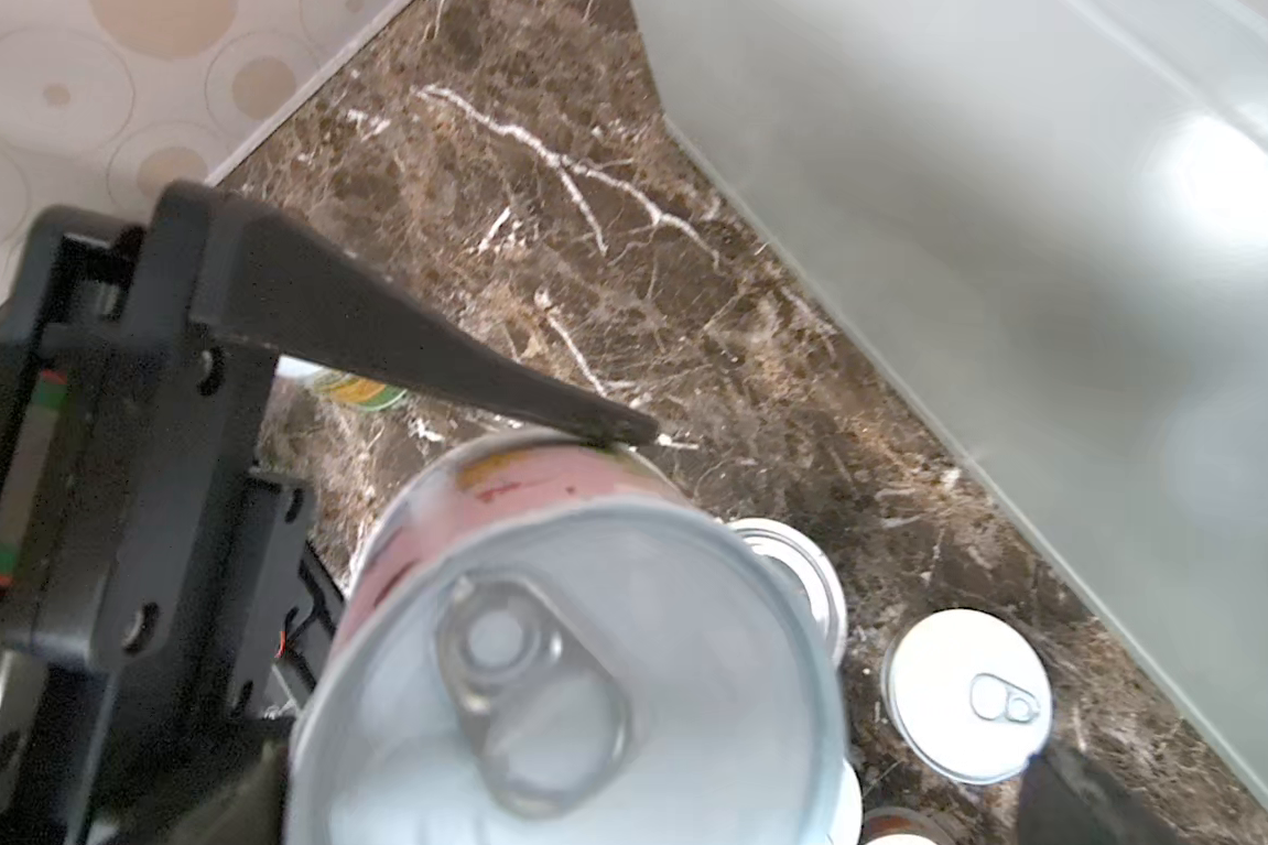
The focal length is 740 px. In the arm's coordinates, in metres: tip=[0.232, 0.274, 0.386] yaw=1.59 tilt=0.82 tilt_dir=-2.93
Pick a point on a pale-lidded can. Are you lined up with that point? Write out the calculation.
Pale-lidded can: pixel (567, 740)
Going straight down, the gripper lands at: (673, 775)
Error right in the picture ≈ -0.012 m
Error up in the picture ≈ 0.004 m
Picture right, in the arm's axes = (cos(yaw), sin(yaw)) = (cos(1.59), sin(1.59)) = (-0.019, 1.000)
Picture up, in the arm's axes = (-sin(yaw), cos(yaw)) = (-1.000, -0.019)
Move = error right × picture right + error up × picture up = -0.012 × (-0.019, 1.000) + 0.004 × (-1.000, -0.019) = (-0.004, -0.012) m
Goal = tip + move = (0.232, 0.274) + (-0.004, -0.012) = (0.228, 0.262) m
Length of the move = √((-0.004)² + (-0.012)²) = 0.013 m
Lined up (within 0.02 m)? 0.013 < 0.02, so yes
